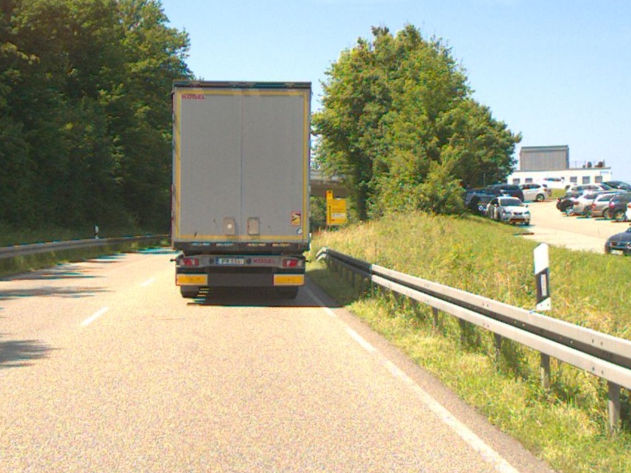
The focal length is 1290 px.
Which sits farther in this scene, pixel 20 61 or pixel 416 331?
pixel 20 61

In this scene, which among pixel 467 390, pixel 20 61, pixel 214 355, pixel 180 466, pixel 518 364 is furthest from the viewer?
pixel 20 61

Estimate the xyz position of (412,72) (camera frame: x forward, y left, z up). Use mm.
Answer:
(65792, -4950, 7974)

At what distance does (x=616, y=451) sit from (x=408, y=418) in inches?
77.2

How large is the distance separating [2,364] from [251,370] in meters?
2.71

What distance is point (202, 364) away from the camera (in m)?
13.9

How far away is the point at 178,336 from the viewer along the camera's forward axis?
56.6 ft

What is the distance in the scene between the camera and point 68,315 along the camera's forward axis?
2069 centimetres

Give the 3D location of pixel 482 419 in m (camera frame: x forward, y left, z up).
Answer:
(10.31, -1.32, -1.38)

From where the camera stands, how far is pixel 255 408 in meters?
10.7

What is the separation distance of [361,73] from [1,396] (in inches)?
2553

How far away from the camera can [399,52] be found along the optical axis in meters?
73.7

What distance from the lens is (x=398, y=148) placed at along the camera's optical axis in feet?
226

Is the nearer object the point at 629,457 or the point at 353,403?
the point at 629,457

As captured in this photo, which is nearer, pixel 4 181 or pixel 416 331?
pixel 416 331

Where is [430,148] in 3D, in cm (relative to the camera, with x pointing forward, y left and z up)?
(6467, -571, 417)

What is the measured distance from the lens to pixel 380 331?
1821cm

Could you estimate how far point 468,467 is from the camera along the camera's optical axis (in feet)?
27.4

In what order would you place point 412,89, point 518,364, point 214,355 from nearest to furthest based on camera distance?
1. point 518,364
2. point 214,355
3. point 412,89

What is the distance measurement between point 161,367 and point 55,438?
448 centimetres

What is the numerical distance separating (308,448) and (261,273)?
598 inches

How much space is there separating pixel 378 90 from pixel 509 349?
60.4m

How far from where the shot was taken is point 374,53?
77850 mm
